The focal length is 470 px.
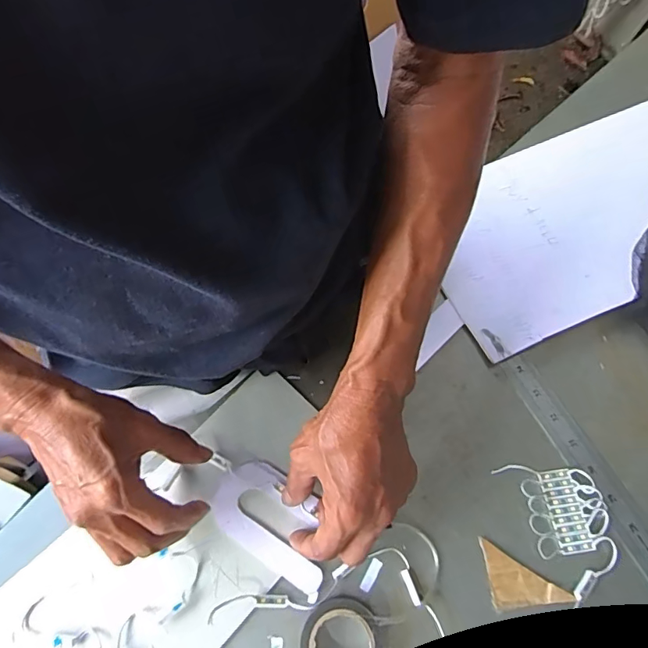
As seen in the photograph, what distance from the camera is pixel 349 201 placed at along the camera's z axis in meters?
0.278

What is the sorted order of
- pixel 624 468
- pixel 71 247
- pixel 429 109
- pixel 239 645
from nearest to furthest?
1. pixel 71 247
2. pixel 429 109
3. pixel 239 645
4. pixel 624 468

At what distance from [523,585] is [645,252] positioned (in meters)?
0.314

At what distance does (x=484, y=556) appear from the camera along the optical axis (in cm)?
37.8

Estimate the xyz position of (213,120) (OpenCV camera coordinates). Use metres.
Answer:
(-0.051, -0.093, 0.217)

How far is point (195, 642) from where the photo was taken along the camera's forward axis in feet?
1.184

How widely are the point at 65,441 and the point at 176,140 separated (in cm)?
21.1

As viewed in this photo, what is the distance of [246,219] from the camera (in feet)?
0.830

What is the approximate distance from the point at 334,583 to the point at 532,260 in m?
0.355

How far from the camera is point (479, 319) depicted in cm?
45.2

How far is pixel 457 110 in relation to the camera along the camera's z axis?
292 millimetres

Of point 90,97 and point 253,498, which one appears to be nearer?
point 90,97

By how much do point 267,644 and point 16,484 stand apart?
967 mm

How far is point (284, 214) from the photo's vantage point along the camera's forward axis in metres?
0.263

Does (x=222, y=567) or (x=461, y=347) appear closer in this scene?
(x=222, y=567)

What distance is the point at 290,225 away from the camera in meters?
0.267

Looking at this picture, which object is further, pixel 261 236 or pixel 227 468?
pixel 227 468

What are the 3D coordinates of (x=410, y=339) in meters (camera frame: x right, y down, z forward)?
(0.060, 0.011, 0.330)

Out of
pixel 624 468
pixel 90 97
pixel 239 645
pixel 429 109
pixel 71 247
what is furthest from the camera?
pixel 624 468

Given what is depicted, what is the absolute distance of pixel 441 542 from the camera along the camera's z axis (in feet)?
1.260

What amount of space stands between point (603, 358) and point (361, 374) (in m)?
0.262

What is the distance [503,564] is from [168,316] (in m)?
0.321

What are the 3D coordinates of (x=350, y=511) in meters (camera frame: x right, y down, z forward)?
(0.018, 0.126, 0.317)
